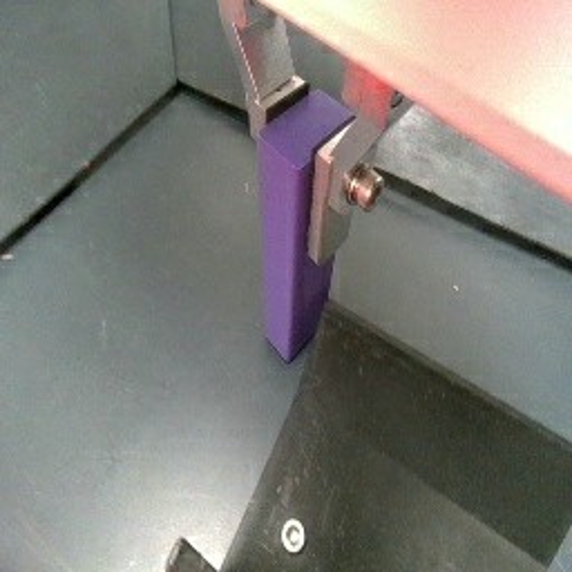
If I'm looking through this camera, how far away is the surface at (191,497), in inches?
Somewhere near 6.4 in.
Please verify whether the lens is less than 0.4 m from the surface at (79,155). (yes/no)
Yes
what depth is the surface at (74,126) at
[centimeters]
Looks like 26.2 cm.
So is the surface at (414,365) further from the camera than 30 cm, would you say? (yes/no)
No
